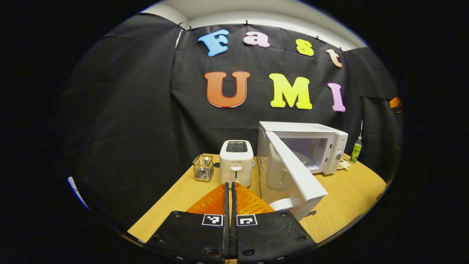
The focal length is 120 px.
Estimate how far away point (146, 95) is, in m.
0.50
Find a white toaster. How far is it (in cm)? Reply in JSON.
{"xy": [236, 161], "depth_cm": 37.2}
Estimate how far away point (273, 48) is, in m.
0.65
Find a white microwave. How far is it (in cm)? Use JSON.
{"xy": [329, 141], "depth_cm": 38.3}
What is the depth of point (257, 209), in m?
0.08
